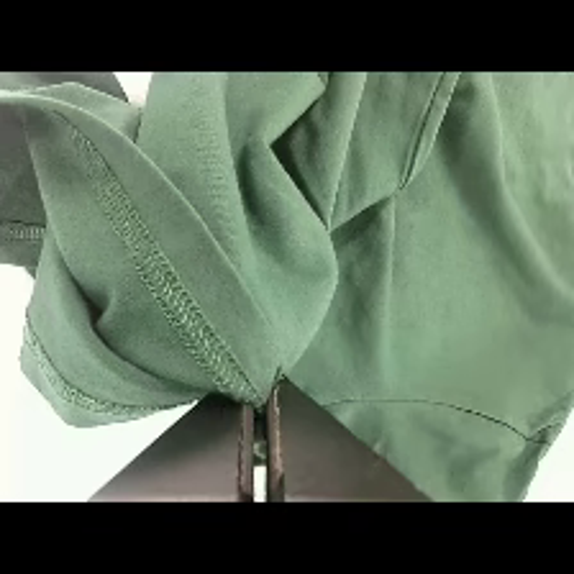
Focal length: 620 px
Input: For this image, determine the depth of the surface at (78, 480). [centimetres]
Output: 29.8
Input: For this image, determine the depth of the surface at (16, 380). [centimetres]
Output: 28.0
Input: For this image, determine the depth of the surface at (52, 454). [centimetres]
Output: 29.1
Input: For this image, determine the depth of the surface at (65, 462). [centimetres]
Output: 29.4
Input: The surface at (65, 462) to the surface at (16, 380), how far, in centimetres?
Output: 4.7
